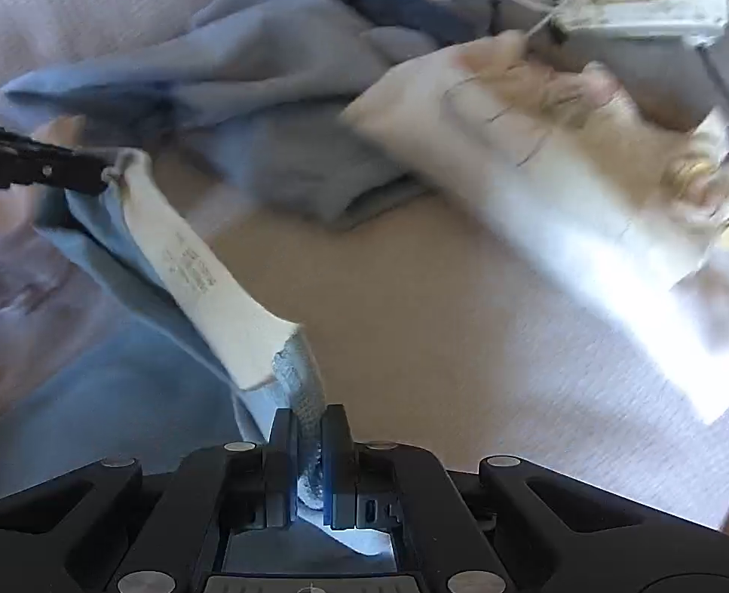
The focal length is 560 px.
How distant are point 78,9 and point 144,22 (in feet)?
0.22

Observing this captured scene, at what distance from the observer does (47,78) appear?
1.237 ft

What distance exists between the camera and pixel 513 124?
1.040 feet

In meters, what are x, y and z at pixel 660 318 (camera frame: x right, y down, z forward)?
(0.169, 0.013, 0.290)

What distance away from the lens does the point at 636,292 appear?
29.5cm

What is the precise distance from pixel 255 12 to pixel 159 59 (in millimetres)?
90

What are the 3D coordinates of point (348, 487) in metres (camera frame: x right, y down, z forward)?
(-0.002, 0.034, 0.095)

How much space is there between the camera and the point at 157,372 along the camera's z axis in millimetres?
343

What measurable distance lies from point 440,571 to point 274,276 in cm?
33.7

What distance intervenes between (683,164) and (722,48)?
262 millimetres

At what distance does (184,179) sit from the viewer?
45.8 centimetres

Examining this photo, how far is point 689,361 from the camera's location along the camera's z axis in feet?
0.93

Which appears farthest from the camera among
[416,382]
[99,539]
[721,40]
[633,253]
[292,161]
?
[721,40]

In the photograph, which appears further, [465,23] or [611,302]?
[465,23]

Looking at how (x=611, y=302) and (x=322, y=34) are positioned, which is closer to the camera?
(x=611, y=302)

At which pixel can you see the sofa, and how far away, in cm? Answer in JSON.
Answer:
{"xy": [424, 308], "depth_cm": 35.6}

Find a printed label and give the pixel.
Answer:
[199,268]

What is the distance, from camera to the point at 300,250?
39.7 centimetres

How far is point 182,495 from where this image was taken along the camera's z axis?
7.6 cm

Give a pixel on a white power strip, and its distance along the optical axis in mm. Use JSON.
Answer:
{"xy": [642, 5], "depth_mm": 440}
